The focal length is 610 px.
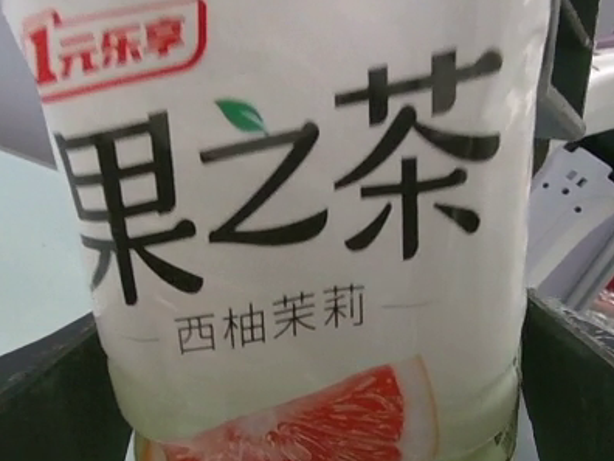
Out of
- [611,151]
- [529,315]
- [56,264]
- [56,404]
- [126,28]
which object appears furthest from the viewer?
[56,264]

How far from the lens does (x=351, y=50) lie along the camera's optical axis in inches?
3.06

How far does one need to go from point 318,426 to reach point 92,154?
0.180ft

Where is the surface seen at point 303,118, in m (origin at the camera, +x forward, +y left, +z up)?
(0.080, 0.000, 0.015)

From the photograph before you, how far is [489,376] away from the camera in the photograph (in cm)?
9.9

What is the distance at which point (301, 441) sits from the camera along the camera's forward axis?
10.1 cm

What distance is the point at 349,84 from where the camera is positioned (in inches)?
3.11

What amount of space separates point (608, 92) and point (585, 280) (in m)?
0.51

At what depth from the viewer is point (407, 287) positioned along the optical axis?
91 mm

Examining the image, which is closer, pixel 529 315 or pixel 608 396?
pixel 608 396

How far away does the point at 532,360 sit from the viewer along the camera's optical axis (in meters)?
0.13

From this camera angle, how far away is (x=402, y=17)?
77 millimetres

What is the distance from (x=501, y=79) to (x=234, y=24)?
0.118 ft

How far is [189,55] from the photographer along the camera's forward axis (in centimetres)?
7.7

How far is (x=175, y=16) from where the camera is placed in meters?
0.08

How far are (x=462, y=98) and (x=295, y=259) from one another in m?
0.03

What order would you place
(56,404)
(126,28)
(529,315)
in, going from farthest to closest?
(529,315), (56,404), (126,28)

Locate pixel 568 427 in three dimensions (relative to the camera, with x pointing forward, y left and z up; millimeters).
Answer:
(109, -48, -36)

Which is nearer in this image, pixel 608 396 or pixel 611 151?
pixel 608 396

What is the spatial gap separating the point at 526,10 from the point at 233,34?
0.127 feet

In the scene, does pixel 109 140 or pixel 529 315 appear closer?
pixel 109 140

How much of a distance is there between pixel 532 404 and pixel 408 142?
0.253 feet

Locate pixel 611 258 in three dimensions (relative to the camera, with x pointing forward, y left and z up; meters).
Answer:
(0.794, -0.411, -0.037)
